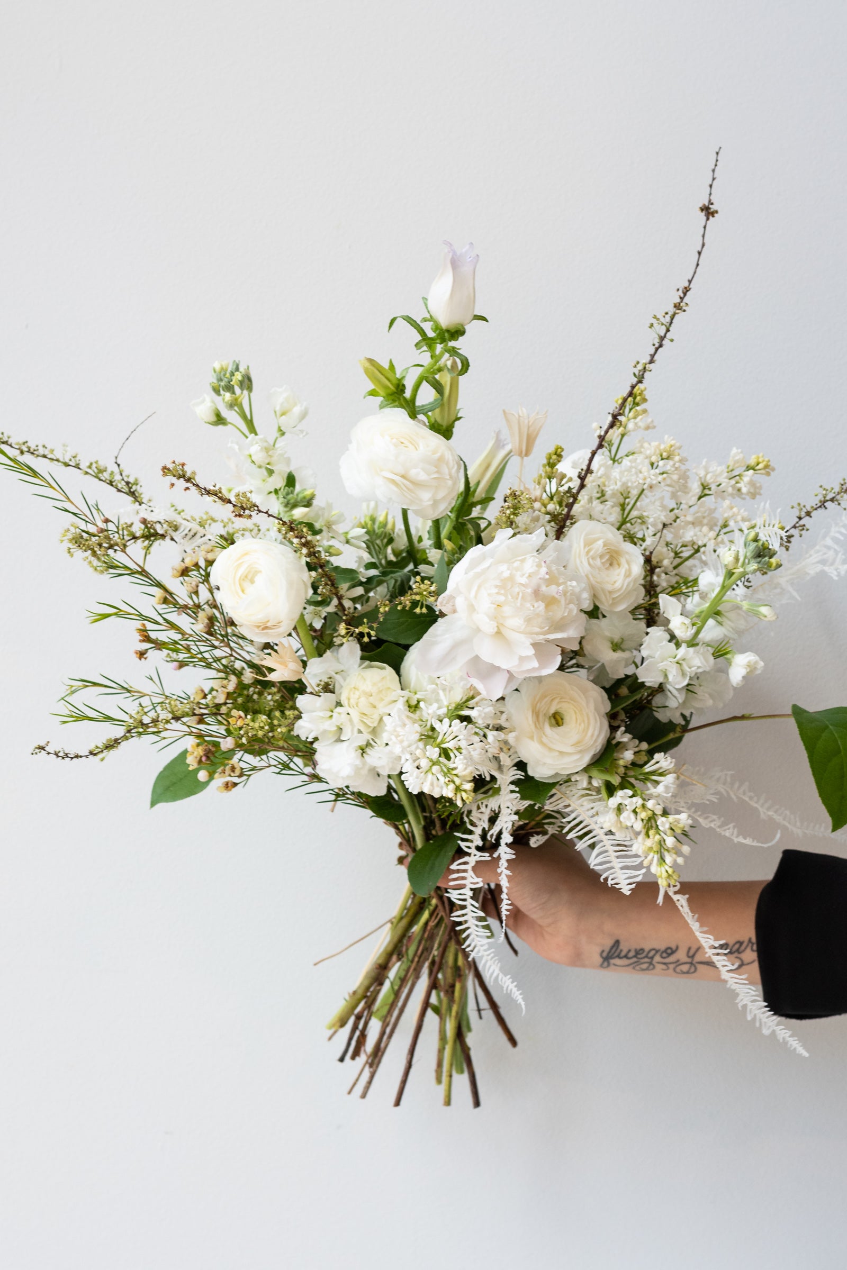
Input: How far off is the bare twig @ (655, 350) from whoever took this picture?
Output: ~0.619 m
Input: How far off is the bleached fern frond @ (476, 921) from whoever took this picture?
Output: ~0.713 m
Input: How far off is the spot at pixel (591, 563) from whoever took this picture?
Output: ~0.608 m
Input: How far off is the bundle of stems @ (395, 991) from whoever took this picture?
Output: ~0.810 m
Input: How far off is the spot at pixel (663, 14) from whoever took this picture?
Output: ~0.836 m
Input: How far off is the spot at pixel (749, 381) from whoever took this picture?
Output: ~0.849 m
